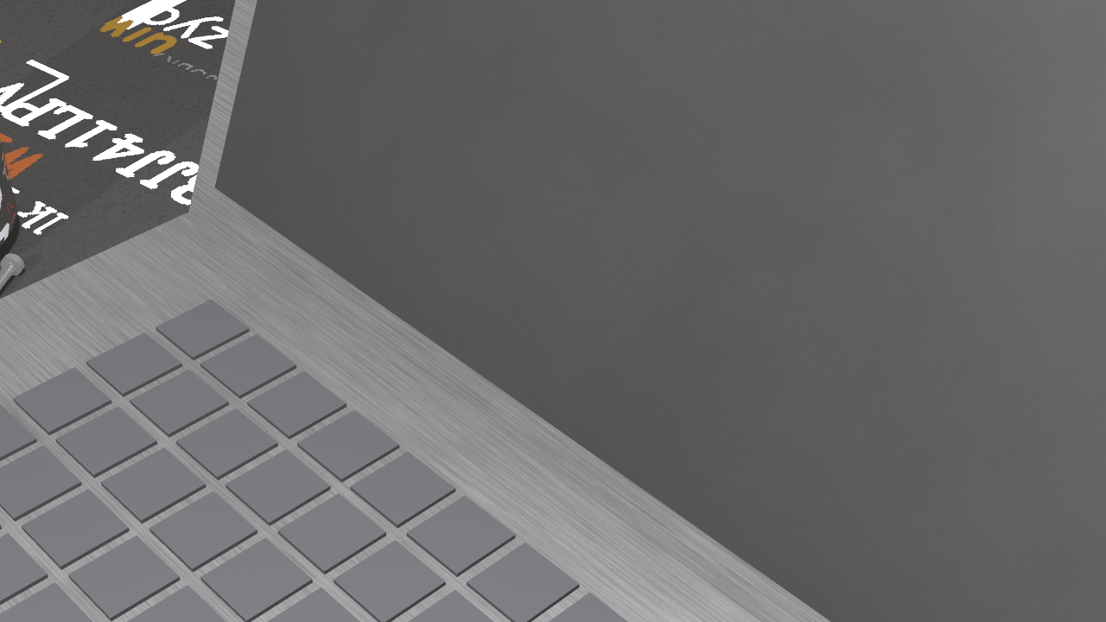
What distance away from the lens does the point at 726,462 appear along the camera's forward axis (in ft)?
1.07

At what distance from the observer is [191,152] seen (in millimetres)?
482

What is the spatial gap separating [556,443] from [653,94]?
7.9 cm

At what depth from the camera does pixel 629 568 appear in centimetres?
33.5

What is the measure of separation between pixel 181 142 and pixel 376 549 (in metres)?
0.19

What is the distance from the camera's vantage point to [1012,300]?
0.28m

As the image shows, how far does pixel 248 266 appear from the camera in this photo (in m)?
0.42

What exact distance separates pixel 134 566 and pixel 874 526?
0.486 feet

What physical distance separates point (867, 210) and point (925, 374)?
3.2 cm

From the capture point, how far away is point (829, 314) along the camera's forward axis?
307mm

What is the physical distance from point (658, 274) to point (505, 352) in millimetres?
47

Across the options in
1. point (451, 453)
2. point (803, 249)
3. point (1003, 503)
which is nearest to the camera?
point (1003, 503)

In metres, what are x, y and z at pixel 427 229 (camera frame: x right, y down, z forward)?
(-0.029, -0.019, 0.377)

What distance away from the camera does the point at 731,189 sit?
12.57 inches

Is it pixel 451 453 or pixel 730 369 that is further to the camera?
pixel 451 453

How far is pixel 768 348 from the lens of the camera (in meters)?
0.32

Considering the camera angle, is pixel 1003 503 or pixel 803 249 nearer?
pixel 1003 503

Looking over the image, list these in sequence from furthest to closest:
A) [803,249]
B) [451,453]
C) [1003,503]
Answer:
[451,453]
[803,249]
[1003,503]

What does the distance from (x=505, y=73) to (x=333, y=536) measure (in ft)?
0.35

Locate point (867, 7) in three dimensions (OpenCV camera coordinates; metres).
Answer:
(0.056, -0.055, 0.296)

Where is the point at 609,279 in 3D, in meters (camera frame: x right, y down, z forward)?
(0.012, -0.007, 0.342)

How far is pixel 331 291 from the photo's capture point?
1.321 ft
